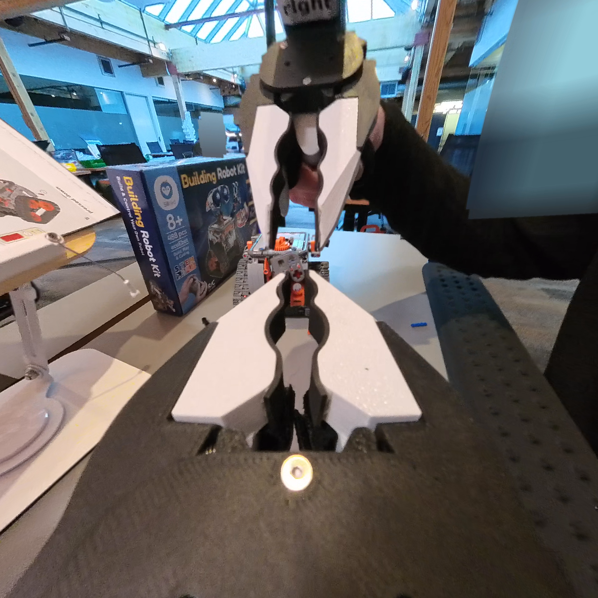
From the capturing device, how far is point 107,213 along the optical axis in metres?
0.32

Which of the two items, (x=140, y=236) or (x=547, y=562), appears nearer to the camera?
(x=547, y=562)

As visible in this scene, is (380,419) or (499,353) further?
(499,353)

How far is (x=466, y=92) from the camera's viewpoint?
484.4 cm

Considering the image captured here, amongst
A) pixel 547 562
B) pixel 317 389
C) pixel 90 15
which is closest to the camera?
pixel 547 562

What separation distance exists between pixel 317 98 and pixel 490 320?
1.225 ft

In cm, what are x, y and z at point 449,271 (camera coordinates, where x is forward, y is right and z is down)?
(49.7, 29.8, -5.5)

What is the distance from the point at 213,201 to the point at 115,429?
450mm

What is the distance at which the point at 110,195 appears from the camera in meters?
3.60

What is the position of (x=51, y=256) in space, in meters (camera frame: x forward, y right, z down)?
(0.237, -0.234, -0.040)

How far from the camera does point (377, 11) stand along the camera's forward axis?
15.987 feet

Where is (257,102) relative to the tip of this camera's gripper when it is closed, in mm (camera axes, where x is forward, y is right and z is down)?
(24, -29, -122)

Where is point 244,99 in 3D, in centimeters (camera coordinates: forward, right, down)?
(17.9, -3.9, -14.3)

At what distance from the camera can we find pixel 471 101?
15.459ft

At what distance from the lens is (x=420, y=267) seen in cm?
56.4

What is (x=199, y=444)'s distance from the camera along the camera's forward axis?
58mm

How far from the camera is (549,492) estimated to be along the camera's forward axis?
0.624ft

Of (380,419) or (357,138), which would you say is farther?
(357,138)

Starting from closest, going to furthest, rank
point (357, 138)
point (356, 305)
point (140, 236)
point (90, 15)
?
1. point (356, 305)
2. point (357, 138)
3. point (140, 236)
4. point (90, 15)

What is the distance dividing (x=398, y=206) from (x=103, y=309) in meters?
0.51

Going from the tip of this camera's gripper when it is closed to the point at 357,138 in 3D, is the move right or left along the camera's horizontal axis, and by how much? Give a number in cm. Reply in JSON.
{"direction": "right", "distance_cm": 3.6}

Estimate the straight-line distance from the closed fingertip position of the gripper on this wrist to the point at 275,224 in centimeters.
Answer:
3.7

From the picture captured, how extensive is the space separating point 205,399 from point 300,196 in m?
0.21

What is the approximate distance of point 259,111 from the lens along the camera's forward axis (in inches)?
6.83

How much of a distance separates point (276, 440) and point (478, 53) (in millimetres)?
6836

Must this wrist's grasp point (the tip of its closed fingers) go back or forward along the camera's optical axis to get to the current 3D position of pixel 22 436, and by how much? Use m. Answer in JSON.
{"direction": "forward", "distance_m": 0.093}

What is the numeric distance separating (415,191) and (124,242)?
11.618 ft
